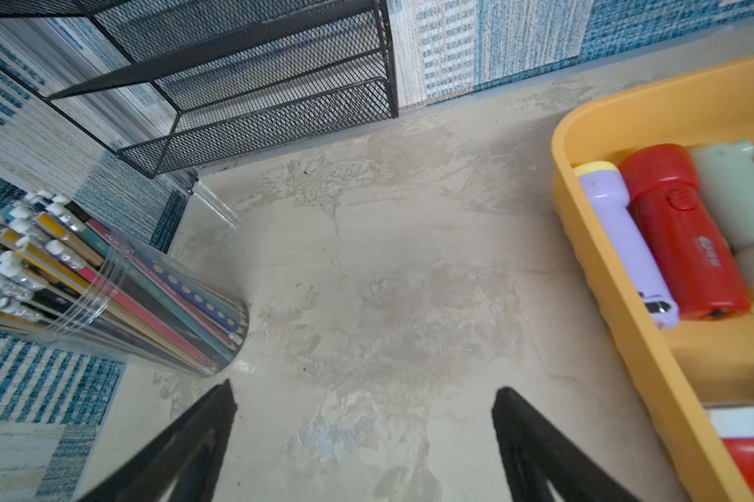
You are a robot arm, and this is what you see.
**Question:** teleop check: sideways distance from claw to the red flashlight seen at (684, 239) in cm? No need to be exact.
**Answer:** 21 cm right.

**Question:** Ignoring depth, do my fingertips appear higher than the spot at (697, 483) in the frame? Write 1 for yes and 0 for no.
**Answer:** 1.

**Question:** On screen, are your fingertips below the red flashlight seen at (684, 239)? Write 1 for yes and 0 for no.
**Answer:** 1.

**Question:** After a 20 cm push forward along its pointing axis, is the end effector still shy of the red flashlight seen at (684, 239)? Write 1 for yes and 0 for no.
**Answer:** 0

